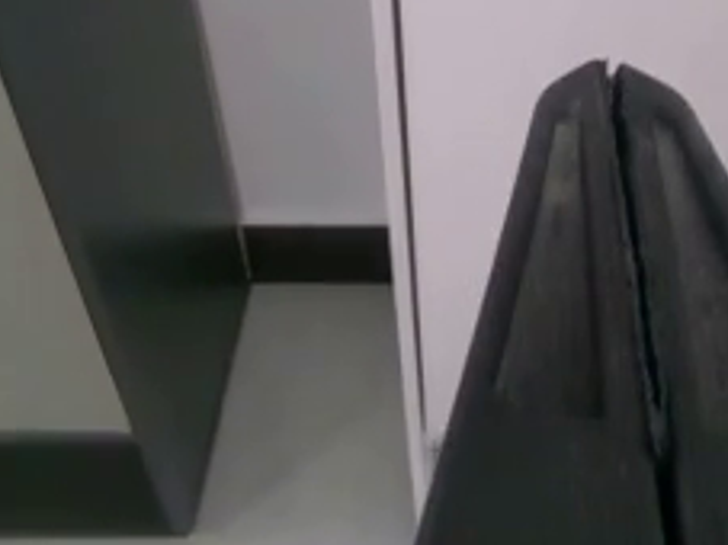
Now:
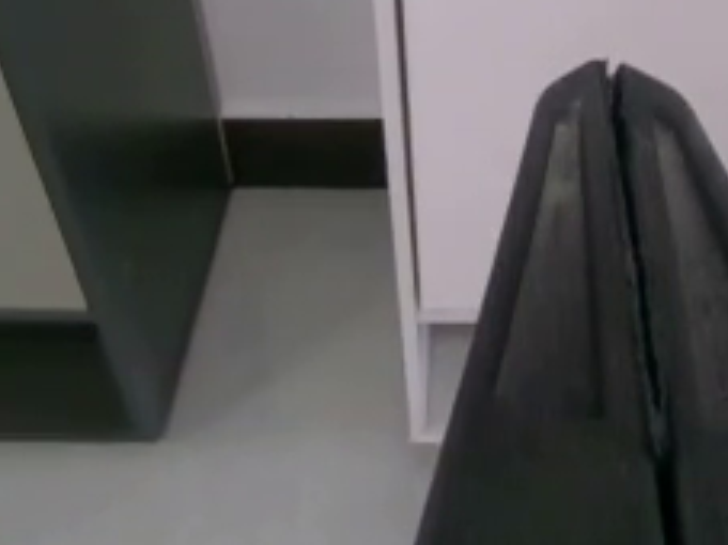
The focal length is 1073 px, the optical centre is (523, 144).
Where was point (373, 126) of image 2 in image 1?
[382, 229]
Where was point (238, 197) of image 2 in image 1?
[257, 292]
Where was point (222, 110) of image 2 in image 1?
[243, 217]
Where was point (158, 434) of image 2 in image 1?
[188, 528]
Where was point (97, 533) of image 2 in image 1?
out of view
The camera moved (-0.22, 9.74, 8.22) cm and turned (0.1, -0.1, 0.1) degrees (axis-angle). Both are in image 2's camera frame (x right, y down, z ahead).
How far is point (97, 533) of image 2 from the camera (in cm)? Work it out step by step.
Match in image 1: out of view, so can't triangulate
Depth: about 70.6 cm
